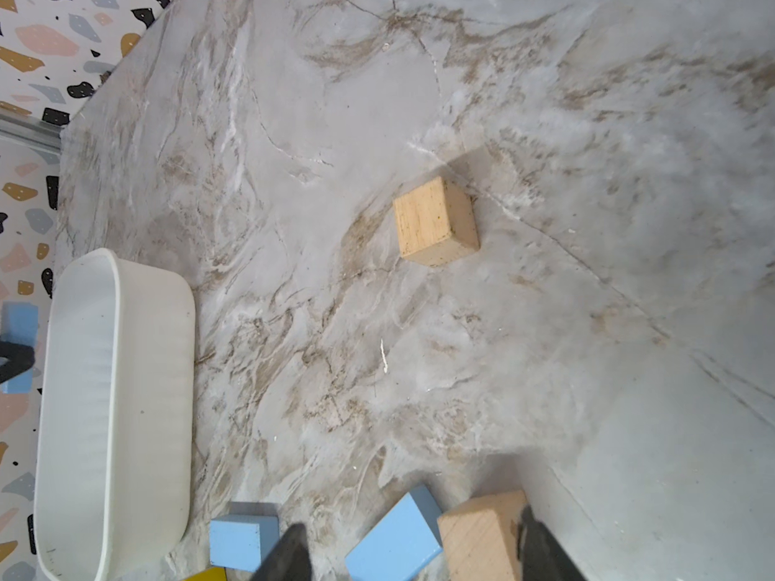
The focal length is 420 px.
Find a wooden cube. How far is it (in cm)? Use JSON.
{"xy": [435, 218], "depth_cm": 19.5}
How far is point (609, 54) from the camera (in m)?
0.185
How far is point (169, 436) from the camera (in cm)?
32.8
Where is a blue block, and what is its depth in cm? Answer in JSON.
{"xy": [390, 556], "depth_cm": 21.1}
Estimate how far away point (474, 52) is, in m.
0.227
